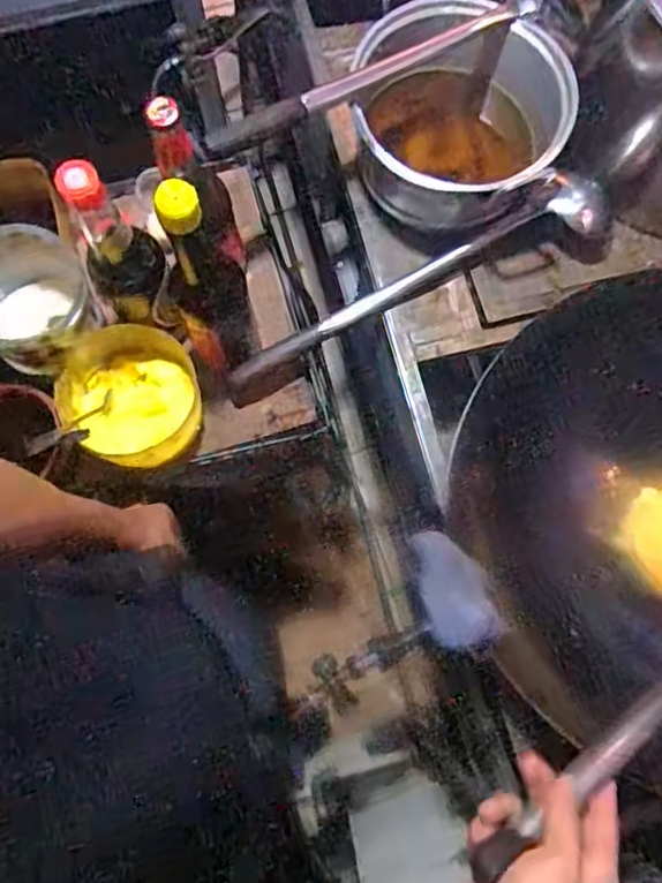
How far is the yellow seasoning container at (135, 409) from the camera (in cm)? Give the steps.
Endpoints: (53, 396), (201, 396)
Real size: about 15.4 cm
Size in pixels = 201 - 53 = 148 px
Focal length: about 690 px
Depth = focal length * real size / size in pixels = 690 * 15.4 / 148 = 71.8 cm
